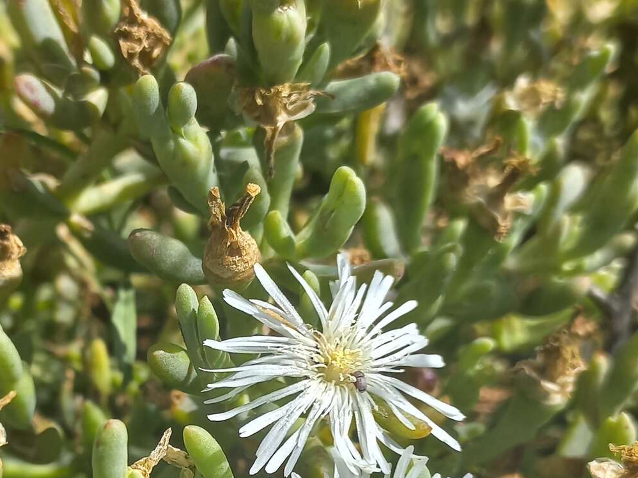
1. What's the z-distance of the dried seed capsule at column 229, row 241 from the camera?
159 mm
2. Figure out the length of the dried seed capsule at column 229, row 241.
11 mm
